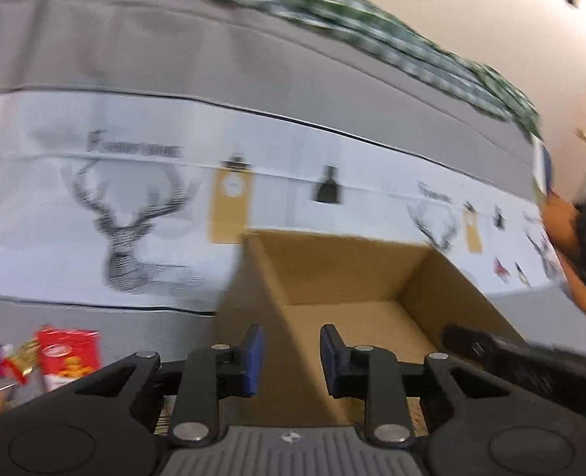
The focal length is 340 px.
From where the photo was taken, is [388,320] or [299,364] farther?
[388,320]

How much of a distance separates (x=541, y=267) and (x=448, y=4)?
893 mm

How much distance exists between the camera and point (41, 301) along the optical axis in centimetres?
29.7

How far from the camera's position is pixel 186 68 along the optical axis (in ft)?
1.39

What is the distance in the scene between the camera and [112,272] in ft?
1.26

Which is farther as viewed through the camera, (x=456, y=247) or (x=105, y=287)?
(x=456, y=247)

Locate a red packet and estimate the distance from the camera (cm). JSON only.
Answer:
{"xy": [68, 353], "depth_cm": 25.5}

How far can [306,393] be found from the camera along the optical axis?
0.19 meters

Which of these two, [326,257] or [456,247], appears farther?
[456,247]

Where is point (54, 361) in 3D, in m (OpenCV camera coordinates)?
(-0.215, 0.109, 0.238)

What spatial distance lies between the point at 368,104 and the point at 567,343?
75.6cm

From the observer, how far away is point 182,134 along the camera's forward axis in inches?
17.55

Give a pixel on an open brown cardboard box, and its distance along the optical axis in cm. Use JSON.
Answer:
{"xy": [349, 274], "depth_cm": 42.1}

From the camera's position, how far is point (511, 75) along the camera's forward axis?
979mm

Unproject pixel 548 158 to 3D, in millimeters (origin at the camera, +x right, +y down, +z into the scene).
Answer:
(1126, -365, 1173)

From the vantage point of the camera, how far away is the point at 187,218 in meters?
0.47

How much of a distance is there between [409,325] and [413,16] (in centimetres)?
75.8

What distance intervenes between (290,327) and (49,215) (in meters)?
0.37

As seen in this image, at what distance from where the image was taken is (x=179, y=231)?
470mm
